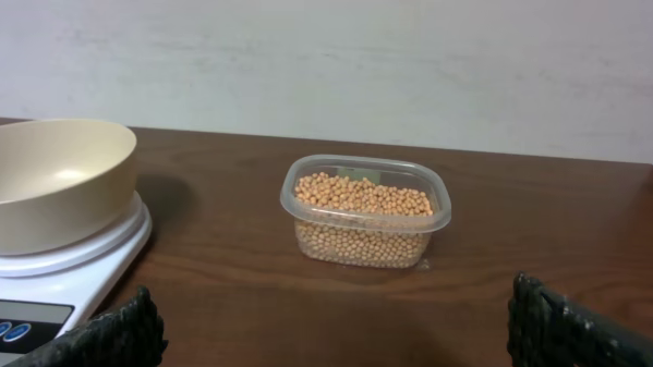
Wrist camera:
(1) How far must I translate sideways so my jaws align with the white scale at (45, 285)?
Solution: 22.8 centimetres left.
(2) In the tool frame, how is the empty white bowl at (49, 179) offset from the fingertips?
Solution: It's 29.3 centimetres left, 6.7 centimetres down and 26.8 centimetres forward.
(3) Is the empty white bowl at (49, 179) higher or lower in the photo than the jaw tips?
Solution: The empty white bowl at (49, 179) is higher in the photo.
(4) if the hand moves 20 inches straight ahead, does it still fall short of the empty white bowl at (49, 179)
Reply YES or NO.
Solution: NO.
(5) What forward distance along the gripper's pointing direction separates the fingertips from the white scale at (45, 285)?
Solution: 15.3 centimetres in the pointing direction.
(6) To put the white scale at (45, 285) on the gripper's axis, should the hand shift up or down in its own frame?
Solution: To aim directly at the white scale at (45, 285), the end effector must shift, in its own frame, down.
